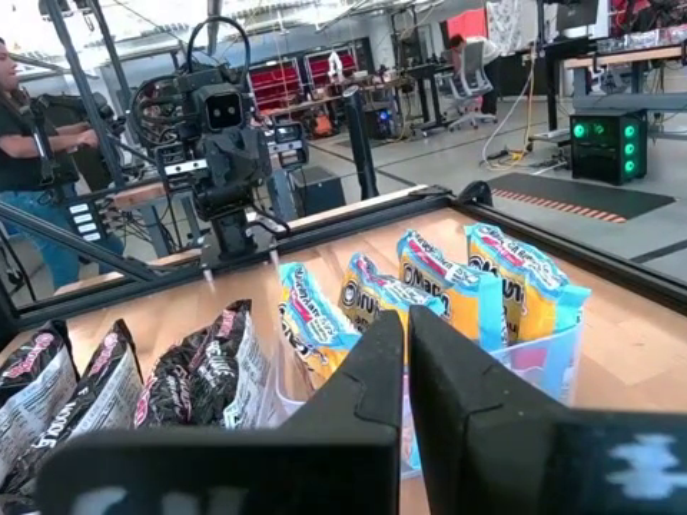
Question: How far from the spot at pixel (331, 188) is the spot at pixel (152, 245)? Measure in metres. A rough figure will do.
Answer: I get 0.97m.

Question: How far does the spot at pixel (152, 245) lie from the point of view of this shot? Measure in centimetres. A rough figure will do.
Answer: About 212cm.

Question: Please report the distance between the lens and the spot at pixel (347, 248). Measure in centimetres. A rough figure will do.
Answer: Close to 73cm.

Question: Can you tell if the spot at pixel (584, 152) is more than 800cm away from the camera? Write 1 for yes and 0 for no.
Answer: 0

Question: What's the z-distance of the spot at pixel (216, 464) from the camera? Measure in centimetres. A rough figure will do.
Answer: Its depth is about 3cm.

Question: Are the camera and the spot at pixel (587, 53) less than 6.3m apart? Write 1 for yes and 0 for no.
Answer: 1

